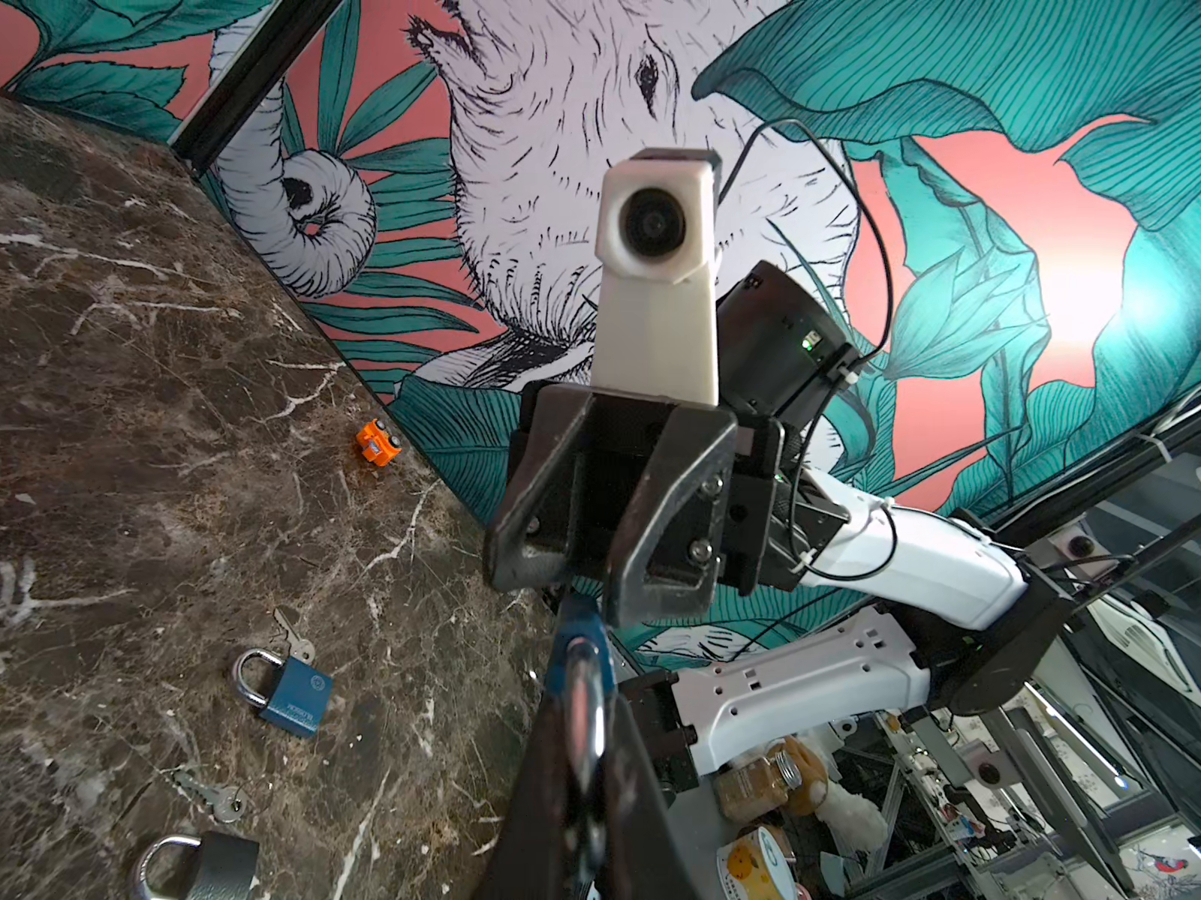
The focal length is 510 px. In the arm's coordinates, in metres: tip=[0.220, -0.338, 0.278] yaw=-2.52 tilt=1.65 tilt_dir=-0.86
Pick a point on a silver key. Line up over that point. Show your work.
Silver key: pixel (303, 648)
Going straight down, the gripper lands: below the picture
Gap right in the picture ≈ 0.005 m
Gap up in the picture ≈ 0.219 m
Picture right, in the arm's axes = (cos(yaw), sin(yaw)) = (cos(-2.52), sin(-2.52)) = (-0.813, -0.582)
Picture up, in the arm's axes = (-sin(yaw), cos(yaw)) = (0.582, -0.813)
Move = gap right × picture right + gap up × picture up = 0.005 × (-0.813, -0.582) + 0.219 × (0.582, -0.813) = (0.123, -0.181) m
Target = tip + move = (0.220, -0.338) + (0.123, -0.181) = (0.343, -0.519) m
Distance to move = √(0.123² + (-0.181)²) = 0.219 m
Lined up before the move (within 0.02 m)? 0.219 ≥ 0.02, so no
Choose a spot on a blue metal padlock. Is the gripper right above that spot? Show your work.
Blue metal padlock: pixel (293, 707)
Going straight down, the gripper lands: below the picture
Gap right in the picture ≈ 0.018 m
Gap up in the picture ≈ 0.173 m
Picture right, in the arm's axes = (cos(yaw), sin(yaw)) = (cos(-2.52), sin(-2.52)) = (-0.813, -0.582)
Picture up, in the arm's axes = (-sin(yaw), cos(yaw)) = (0.582, -0.813)
Move = gap right × picture right + gap up × picture up = 0.018 × (-0.813, -0.582) + 0.173 × (0.582, -0.813) = (0.086, -0.151) m
Target = tip + move = (0.220, -0.338) + (0.086, -0.151) = (0.306, -0.489) m
Distance to move = √(0.086² + (-0.151)²) = 0.174 m
Lined up (within 0.02 m)? 0.174 ≥ 0.02, so no
